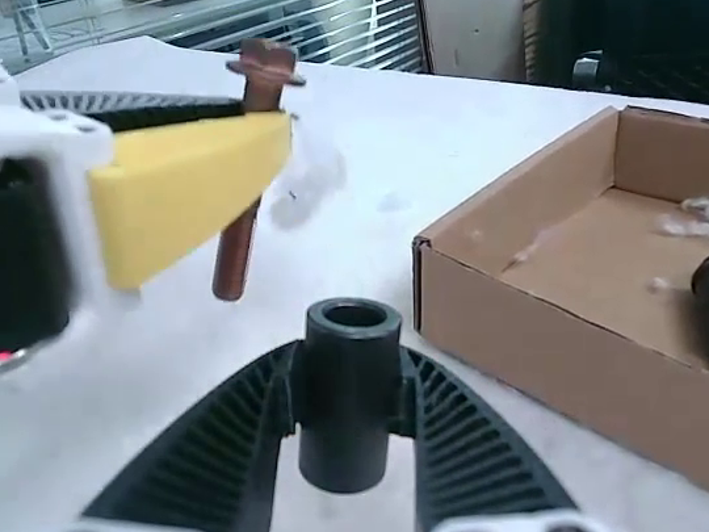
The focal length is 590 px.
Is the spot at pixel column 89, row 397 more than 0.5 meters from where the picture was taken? no
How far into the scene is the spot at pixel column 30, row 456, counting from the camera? 0.192 meters
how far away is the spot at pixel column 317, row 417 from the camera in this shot 0.121 meters
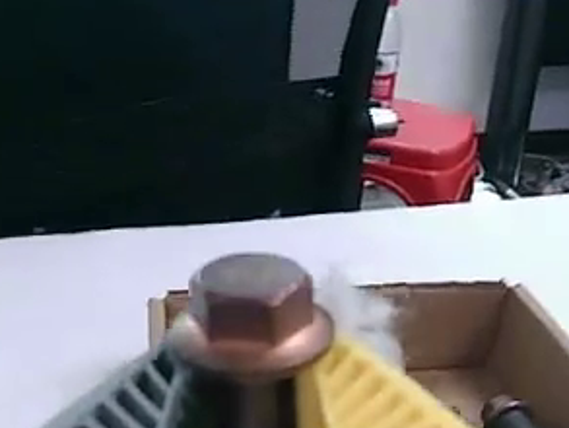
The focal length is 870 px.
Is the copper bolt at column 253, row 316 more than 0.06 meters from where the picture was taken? yes
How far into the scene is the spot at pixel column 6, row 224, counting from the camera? 0.777 meters
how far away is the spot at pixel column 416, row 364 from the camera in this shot 0.372 meters
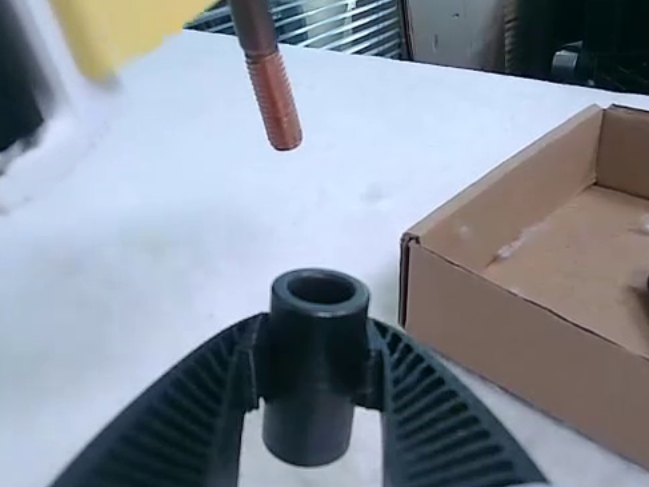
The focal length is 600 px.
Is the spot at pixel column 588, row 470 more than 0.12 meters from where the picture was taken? yes
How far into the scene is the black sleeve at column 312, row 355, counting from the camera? 0.122 meters
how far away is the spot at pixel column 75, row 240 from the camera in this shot 0.301 meters
